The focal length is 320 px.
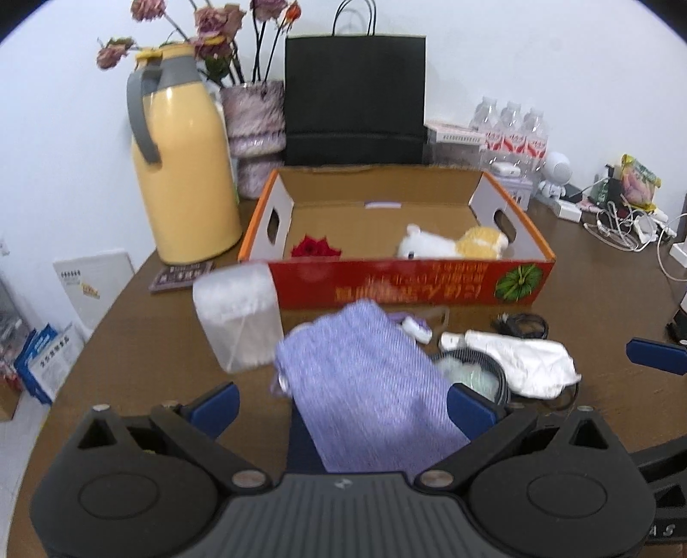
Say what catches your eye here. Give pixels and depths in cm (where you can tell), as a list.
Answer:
- red flower [315, 248]: 35.1 cm
- yellow thermos [184, 171]: 33.9 cm
- white cloth [528, 365]: 23.3 cm
- purple cloth pouch [369, 386]: 20.6 cm
- black cable [521, 324]
- clear plastic container [238, 317]

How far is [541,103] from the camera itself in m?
0.52

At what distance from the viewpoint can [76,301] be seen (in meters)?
0.92

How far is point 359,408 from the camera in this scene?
19.7 centimetres

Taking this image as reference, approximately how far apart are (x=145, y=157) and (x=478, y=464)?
16.50 inches

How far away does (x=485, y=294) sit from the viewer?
32.1 cm

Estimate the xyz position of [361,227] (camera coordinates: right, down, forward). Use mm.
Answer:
(25, -118, 441)

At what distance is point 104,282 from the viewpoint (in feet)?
2.83

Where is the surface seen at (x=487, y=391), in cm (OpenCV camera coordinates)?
(10.2, 5.7, 20.4)

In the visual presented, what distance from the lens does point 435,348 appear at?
11.44 inches

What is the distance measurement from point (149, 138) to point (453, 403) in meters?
0.39

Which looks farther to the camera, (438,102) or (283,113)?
(438,102)

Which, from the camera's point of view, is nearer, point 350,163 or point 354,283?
point 354,283

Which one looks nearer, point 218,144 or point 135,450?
point 135,450

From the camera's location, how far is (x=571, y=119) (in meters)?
0.52

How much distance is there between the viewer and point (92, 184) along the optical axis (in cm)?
65.2

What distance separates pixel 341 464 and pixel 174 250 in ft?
1.23

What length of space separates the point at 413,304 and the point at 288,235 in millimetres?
205
